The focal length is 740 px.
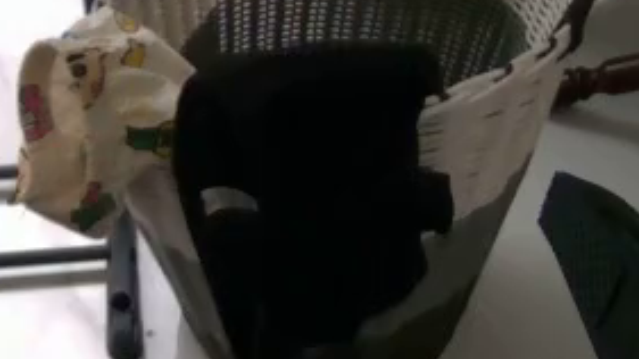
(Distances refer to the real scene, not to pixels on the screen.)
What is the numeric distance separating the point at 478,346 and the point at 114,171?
0.590 meters

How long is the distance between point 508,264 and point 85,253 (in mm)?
519

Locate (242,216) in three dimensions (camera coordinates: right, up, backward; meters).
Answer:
(-0.044, -0.021, -0.404)

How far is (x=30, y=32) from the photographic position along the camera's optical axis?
1.115 m

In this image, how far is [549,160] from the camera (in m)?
1.079

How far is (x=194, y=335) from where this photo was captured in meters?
0.797

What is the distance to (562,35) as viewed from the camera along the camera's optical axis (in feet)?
1.594

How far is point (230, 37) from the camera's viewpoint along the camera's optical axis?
2.484 ft

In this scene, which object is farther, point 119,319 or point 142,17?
point 119,319

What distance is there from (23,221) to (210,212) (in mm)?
537

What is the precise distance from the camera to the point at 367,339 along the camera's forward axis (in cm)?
64.9

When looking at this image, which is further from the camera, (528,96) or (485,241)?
(485,241)

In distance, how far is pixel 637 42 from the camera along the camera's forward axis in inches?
50.25

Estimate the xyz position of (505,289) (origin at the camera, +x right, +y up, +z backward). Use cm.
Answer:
(21.9, -13.3, -92.3)

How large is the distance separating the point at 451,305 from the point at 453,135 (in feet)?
0.952

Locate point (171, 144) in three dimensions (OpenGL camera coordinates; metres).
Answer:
(-0.079, 0.019, -0.385)

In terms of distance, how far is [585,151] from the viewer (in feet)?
3.615

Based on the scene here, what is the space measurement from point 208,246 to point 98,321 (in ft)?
1.459

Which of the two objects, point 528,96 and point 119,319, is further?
point 119,319

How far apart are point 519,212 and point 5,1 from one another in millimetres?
856

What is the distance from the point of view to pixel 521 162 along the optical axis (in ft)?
1.871
